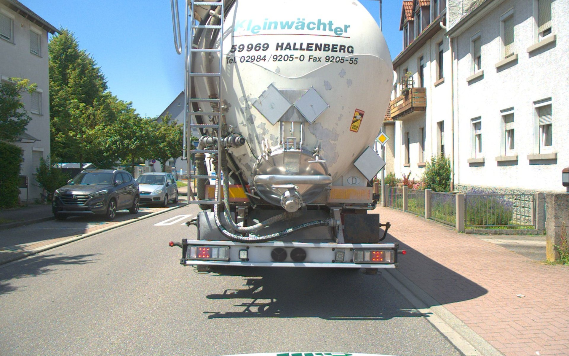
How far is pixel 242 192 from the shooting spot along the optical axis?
19.0 ft

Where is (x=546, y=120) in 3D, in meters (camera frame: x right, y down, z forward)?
(7.23, -1.45, 13.43)

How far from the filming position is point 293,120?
16.7ft

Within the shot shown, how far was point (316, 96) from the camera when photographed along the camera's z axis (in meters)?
5.07

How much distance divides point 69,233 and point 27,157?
11400 millimetres

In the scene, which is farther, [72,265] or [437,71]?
[437,71]

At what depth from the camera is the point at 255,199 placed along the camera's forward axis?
580cm

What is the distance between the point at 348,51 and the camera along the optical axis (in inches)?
205

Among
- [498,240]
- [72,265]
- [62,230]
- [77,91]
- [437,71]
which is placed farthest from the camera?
[77,91]

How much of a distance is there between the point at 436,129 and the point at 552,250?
14.9 metres

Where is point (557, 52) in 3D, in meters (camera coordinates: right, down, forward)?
(7.07, -3.09, 12.62)

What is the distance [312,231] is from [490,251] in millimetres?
4876

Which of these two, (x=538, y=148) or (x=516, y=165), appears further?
(x=516, y=165)

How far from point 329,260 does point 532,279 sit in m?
3.26

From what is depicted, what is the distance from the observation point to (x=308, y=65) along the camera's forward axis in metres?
5.14

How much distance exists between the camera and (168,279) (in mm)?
6938

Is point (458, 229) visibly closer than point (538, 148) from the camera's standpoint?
Yes

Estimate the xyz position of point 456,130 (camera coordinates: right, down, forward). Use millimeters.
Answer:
(6871, -1754, 19649)

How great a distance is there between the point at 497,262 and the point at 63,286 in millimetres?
6760

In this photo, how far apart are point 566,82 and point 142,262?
36.3ft

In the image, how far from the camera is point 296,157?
198 inches

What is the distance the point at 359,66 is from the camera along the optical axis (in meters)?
5.30

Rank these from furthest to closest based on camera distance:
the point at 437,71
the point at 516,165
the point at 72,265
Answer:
1. the point at 437,71
2. the point at 516,165
3. the point at 72,265
